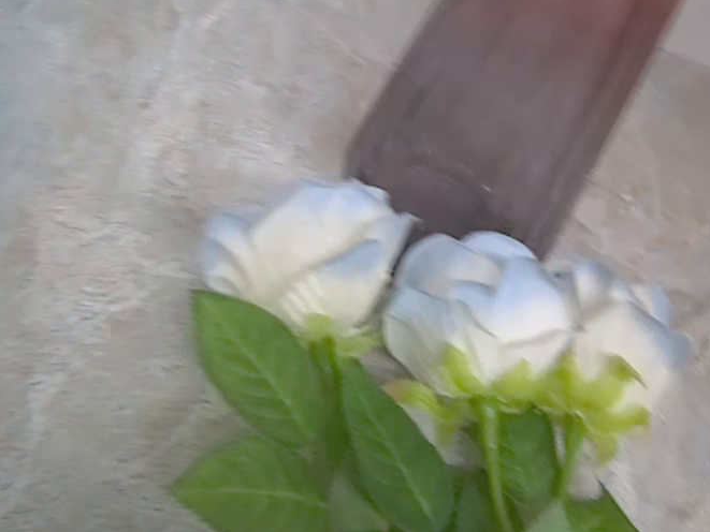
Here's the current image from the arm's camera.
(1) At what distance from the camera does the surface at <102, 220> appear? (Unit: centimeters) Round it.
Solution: Around 29 centimeters.
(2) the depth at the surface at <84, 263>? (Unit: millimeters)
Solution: The depth is 277 millimeters.
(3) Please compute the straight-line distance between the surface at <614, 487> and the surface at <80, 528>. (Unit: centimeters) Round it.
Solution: Somewhere around 20 centimeters.
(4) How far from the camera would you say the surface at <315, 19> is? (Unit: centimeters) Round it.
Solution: The camera is 40 centimeters from the surface at <315, 19>.
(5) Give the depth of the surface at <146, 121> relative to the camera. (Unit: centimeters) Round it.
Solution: About 32 centimeters from the camera.
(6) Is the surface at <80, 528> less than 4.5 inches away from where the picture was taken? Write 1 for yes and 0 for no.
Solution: 0
